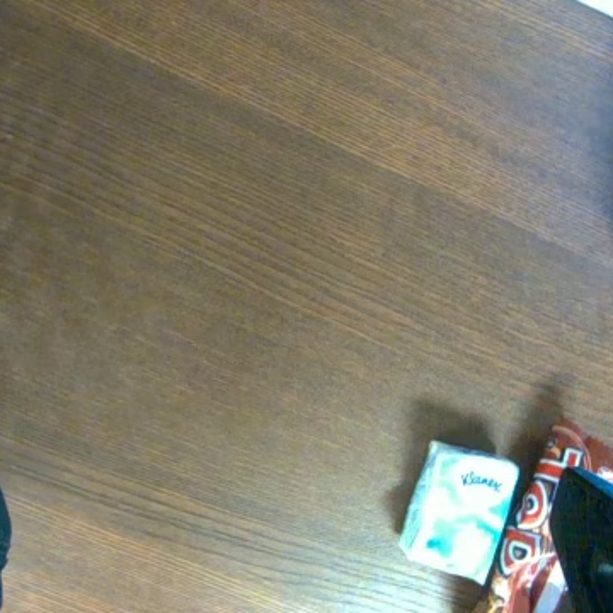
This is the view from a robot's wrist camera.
Aligning the TCP with the red-orange packet requires a shift to the right.
In the wrist camera image, the vertical offset of the red-orange packet from the gripper's pointing line is 225 mm down.
The distance from the camera to the red-orange packet is 338 mm.
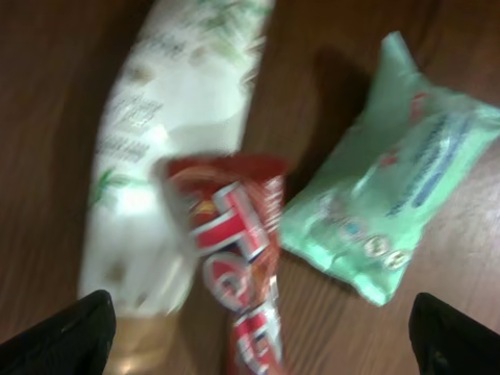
Aligning the TCP with the red-orange packet requires a shift to the left.
In the wrist camera image, the vertical offset of the red-orange packet from the gripper's pointing line is 9 mm up.
The distance from the camera to the red-orange packet is 150 mm.
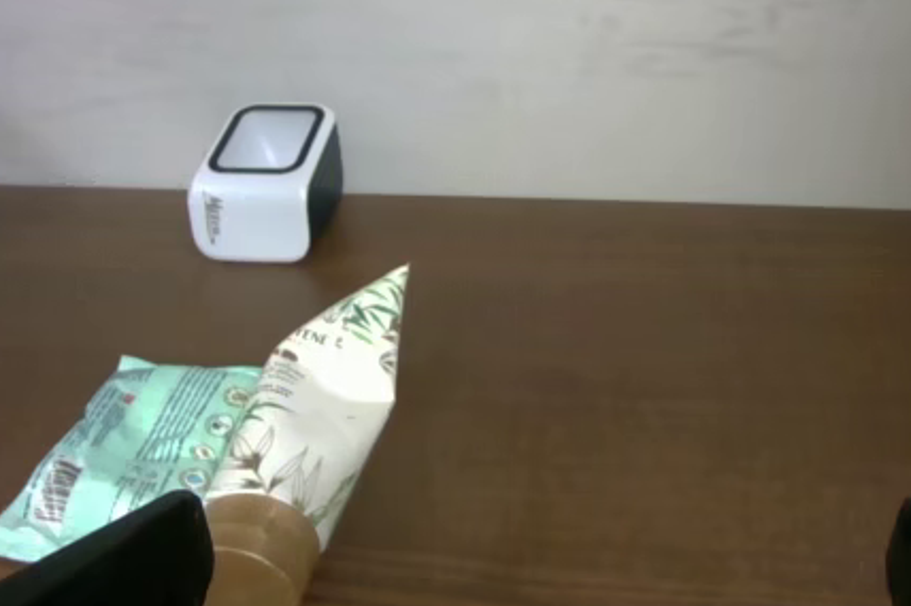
Aligning the TCP with the teal-and-white packet requires a shift to the left.
The distance from the camera to the teal-and-white packet is 298 mm.
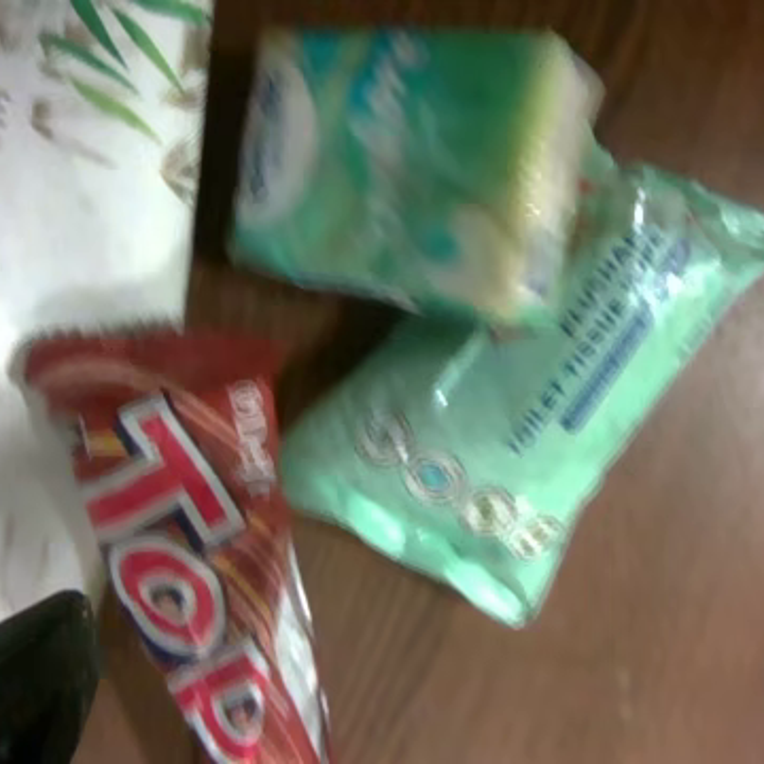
Aligning the TCP with the red-orange packet requires a shift to the left.
The distance from the camera to the red-orange packet is 140 mm.
